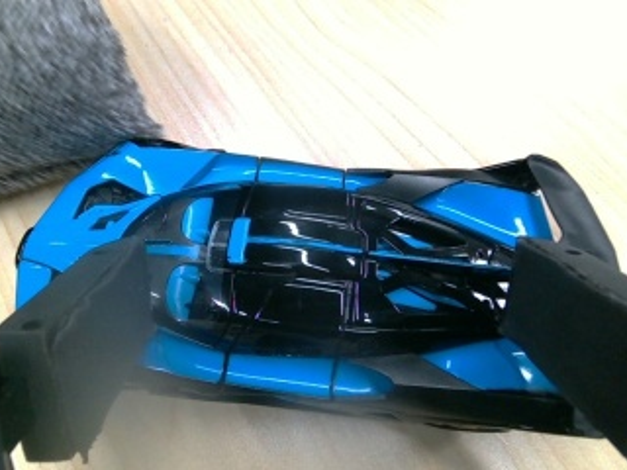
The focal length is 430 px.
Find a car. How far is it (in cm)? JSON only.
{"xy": [332, 269], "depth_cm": 9.5}
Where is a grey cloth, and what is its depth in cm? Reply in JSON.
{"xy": [8, 100], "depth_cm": 11.4}
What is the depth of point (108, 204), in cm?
11.7
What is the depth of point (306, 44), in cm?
17.9
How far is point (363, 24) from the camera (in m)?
0.19
